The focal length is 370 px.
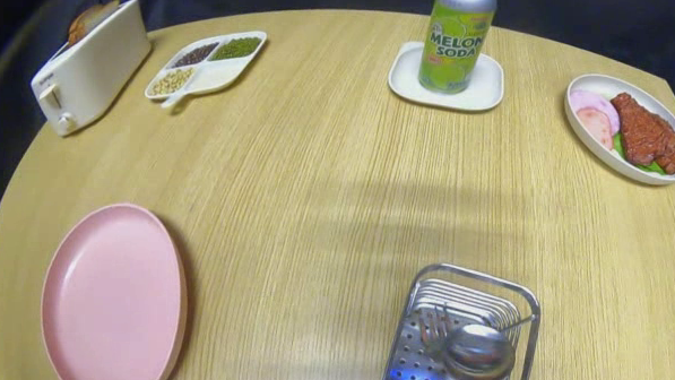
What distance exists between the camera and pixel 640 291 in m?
0.243

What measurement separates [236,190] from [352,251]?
0.146 metres

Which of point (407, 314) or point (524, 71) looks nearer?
point (407, 314)

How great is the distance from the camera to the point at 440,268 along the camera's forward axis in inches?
11.46

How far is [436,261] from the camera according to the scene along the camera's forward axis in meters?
0.296

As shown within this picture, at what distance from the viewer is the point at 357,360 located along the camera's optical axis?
0.259 metres

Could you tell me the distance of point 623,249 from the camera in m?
0.272

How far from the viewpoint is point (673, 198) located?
300mm

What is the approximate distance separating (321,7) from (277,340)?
68.3 cm

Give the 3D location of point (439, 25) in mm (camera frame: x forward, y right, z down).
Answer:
(341, 83, -198)

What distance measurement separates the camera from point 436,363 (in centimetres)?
22.7

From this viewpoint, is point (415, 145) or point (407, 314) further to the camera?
point (415, 145)

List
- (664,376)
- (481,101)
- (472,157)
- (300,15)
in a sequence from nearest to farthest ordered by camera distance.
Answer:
(664,376) < (472,157) < (481,101) < (300,15)

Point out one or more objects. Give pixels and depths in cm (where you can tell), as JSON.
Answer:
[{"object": "table", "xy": [293, 184], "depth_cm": 36.8}, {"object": "spoon", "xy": [477, 355]}, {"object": "cutlery holder", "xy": [527, 296], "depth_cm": 26.2}, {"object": "white coaster", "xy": [486, 88], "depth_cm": 42.3}]

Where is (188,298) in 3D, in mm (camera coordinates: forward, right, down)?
(315, -147, 100)

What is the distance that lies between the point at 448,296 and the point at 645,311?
19.2cm

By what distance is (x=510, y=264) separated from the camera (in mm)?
283
